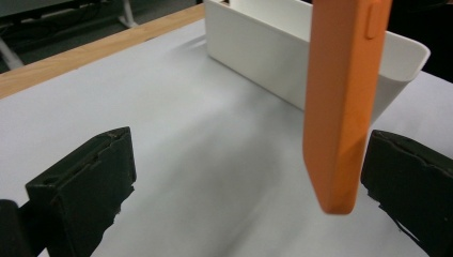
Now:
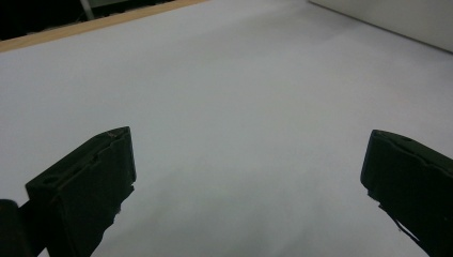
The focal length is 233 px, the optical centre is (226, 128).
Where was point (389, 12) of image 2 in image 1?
[282, 85]
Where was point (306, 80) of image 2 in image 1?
[182, 202]
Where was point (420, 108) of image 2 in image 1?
[299, 231]
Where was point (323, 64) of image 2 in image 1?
[207, 169]
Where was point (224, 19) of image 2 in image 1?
[106, 96]
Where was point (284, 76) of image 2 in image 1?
[158, 197]
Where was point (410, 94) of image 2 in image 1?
[293, 207]
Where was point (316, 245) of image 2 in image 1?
out of view
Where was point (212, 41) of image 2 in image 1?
[81, 140]
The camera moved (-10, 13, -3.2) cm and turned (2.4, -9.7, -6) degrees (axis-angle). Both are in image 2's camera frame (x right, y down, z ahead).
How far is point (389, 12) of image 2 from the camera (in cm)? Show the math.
In image 1: (282, 85)
Lens distortion: small
Corrected for the turn = (282, 85) rotated by (-2.4, 9.7, 6) degrees = (329, 101)
Parallax in y = 101 − 12 = 89 px
Pixels from centre = 101 − 128 = -27 px
Depth = (focal length × move down − pixels from centre × move ahead) ÷ parallax = (233 × 13 − (-27) × (-3.2)) ÷ 89 = (3029 − 86.4) ÷ 89 = 2942.6 ÷ 89 = 33.1 cm
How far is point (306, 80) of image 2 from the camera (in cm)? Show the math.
In image 1: (182, 202)
Lens distortion: small
Corrected for the turn = (182, 202) rotated by (-2.4, 9.7, 6) degrees = (214, 208)
Parallax in y = 208 − 80 = 128 px
Pixels from centre = 208 − 128 = 80 px
Depth = (focal length × move down − pixels from centre × move ahead) ÷ parallax = (233 × 13 − 80 × (-3.2)) ÷ 128 = (3029 − (-256)) ÷ 128 = 3285 ÷ 128 = 25.7 cm
